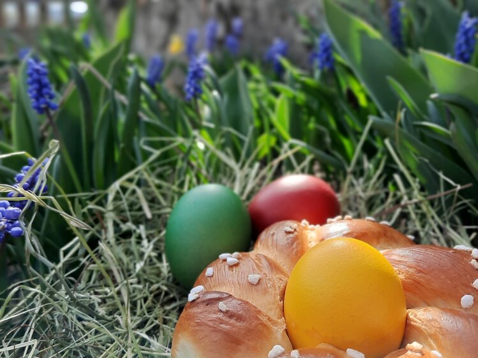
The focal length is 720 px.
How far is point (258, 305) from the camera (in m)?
0.335
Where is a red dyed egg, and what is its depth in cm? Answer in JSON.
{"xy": [293, 202], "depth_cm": 41.9}
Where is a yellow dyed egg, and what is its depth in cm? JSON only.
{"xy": [345, 299], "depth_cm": 31.4}
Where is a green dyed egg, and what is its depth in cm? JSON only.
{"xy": [205, 230], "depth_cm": 39.7}
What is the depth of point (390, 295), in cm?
31.7
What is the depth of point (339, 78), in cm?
54.5
